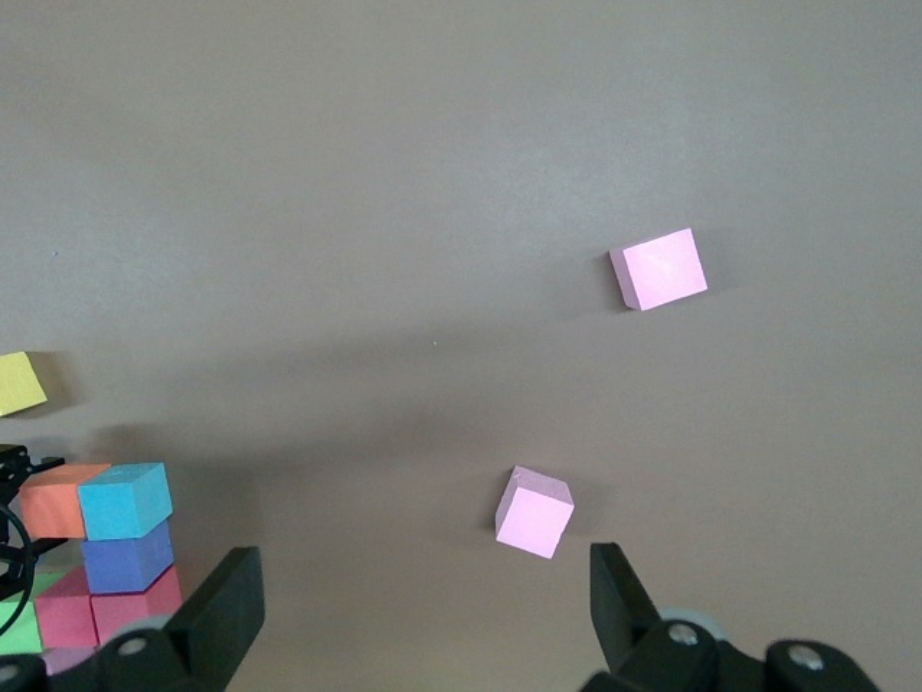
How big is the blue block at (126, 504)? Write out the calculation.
Actual size: about 7.9 cm
Edges: (119, 466), (132, 537)
Size in pixels = sqrt((132 - 119)^2 + (537 - 466)^2) = 72 px
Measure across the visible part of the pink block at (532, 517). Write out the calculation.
Actual size: about 7.9 cm
Edges: (521, 549), (547, 475)
Size in pixels = sqrt((547 - 521)^2 + (549 - 475)^2) = 78 px
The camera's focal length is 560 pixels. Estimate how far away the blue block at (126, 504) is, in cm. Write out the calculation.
Distance = focal length * actual size / size in pixels = 560 * 7.9 / 72 = 61.4 cm
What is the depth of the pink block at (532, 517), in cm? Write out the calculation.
Distance = focal length * actual size / size in pixels = 560 * 7.9 / 78 = 56.7 cm
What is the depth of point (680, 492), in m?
0.597
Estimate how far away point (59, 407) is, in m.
0.618
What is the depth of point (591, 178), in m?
0.549
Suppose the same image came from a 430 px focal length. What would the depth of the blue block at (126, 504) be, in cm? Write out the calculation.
Distance = focal length * actual size / size in pixels = 430 * 7.9 / 72 = 47.2 cm
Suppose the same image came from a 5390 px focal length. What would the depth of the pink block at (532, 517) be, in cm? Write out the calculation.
Distance = focal length * actual size / size in pixels = 5390 * 7.9 / 78 = 545.9 cm
